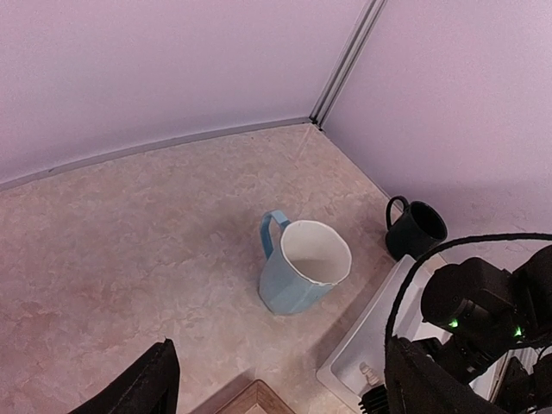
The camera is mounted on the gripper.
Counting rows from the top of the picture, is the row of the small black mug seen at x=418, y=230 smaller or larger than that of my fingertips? smaller
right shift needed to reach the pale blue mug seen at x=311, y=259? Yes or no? yes
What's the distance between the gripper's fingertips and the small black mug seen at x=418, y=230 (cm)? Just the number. 43.5
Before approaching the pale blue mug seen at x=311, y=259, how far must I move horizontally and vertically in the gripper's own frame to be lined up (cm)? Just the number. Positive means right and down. [4.3, 13.1]
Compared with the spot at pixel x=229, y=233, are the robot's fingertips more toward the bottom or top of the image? bottom
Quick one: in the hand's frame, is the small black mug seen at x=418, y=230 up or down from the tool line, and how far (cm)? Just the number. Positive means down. 15.0
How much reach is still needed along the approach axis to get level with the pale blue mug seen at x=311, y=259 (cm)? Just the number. 24.0
